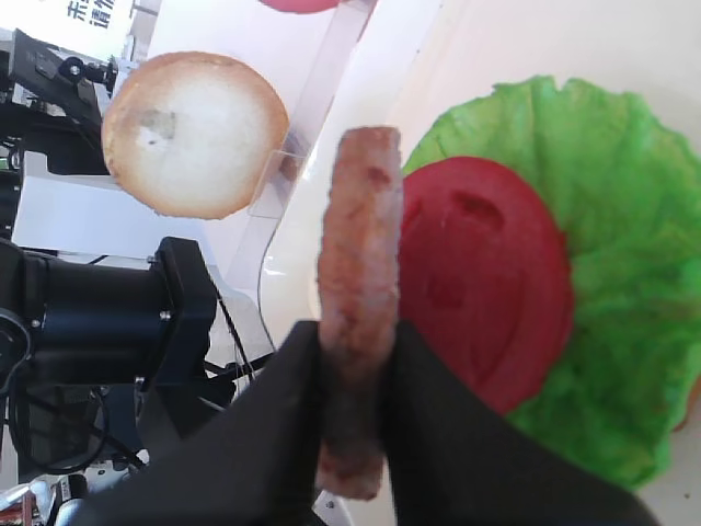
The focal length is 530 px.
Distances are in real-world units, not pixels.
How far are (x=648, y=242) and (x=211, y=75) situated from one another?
0.731 feet

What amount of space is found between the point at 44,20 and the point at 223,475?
3130 mm

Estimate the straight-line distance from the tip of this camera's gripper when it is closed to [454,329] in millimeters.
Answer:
45

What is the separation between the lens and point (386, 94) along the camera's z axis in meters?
0.24

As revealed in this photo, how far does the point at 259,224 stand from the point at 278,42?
0.14 metres

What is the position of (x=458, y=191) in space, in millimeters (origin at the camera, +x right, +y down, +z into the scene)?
(31, -17, 161)

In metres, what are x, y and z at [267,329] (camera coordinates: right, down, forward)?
(-0.044, 0.042, 0.272)

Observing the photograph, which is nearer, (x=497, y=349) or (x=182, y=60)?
(x=497, y=349)

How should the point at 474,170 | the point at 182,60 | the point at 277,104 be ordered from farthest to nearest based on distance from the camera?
1. the point at 277,104
2. the point at 182,60
3. the point at 474,170

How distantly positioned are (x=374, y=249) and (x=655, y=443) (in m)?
0.08

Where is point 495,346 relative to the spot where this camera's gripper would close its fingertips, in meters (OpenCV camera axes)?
(0.038, 0.002, 0.021)

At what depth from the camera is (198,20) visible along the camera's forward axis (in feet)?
1.70

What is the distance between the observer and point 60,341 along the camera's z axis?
0.40 meters

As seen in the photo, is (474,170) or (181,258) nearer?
(474,170)

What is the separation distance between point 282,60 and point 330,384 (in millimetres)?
307

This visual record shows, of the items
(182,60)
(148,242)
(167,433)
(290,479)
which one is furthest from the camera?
(148,242)

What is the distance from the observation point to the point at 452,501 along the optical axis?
55 mm

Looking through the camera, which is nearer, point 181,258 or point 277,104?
point 277,104

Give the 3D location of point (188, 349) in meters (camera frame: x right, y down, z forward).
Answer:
(-0.134, 0.084, 0.437)

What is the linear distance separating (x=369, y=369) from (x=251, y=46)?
364 millimetres

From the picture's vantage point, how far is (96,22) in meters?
2.70

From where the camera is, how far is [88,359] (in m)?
0.42

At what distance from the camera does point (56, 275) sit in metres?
0.41

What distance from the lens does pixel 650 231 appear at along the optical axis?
0.12 metres

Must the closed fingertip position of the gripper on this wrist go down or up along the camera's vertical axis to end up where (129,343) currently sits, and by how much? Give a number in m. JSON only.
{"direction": "down", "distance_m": 0.051}

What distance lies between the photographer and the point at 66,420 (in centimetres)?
48.2

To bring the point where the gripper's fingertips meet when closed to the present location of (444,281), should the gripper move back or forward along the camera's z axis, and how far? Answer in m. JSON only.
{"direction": "forward", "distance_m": 0.040}
